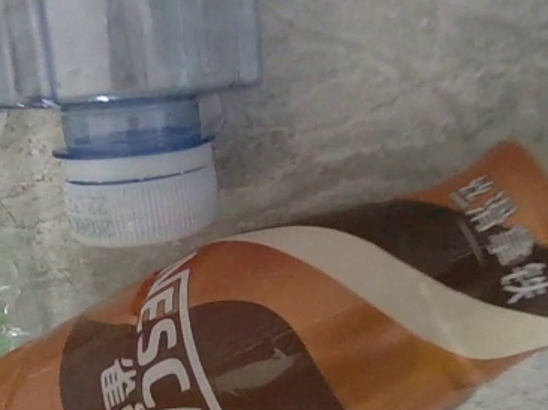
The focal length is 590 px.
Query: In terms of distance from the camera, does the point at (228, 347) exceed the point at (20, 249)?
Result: No.
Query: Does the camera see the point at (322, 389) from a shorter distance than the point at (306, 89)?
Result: Yes.
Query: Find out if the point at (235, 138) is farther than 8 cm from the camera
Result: Yes.
